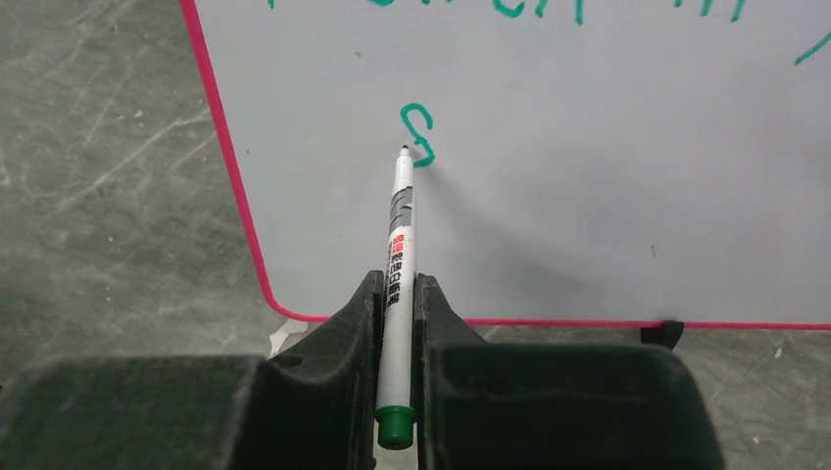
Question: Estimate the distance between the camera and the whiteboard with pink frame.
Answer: approx. 0.214 metres

